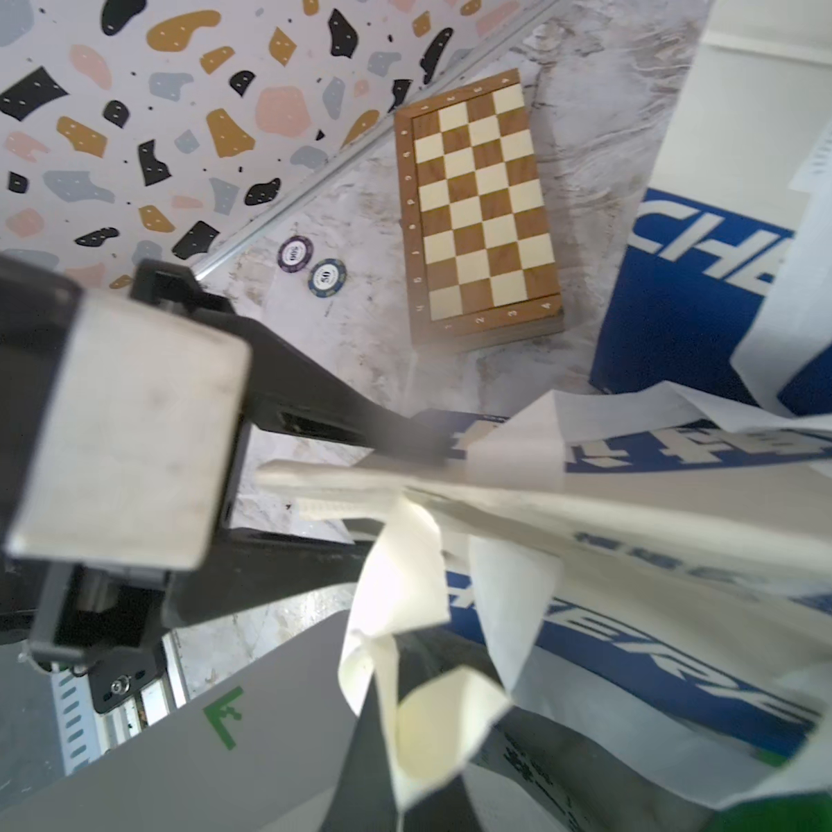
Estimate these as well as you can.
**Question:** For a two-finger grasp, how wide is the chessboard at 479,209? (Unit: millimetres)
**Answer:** ~121 mm

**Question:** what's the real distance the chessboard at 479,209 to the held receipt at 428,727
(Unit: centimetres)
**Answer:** ~38.7 cm

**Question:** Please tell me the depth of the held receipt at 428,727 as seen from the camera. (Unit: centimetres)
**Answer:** ~7.2 cm

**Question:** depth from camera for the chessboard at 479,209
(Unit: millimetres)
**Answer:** ~394 mm

